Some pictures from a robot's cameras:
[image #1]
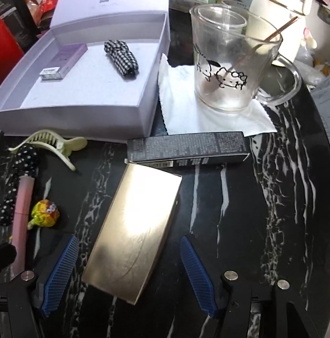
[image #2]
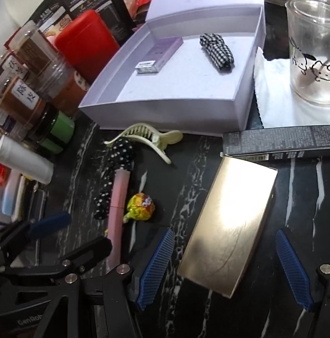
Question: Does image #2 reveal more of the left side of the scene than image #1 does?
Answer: yes

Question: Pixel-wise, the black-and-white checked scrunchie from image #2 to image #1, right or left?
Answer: left

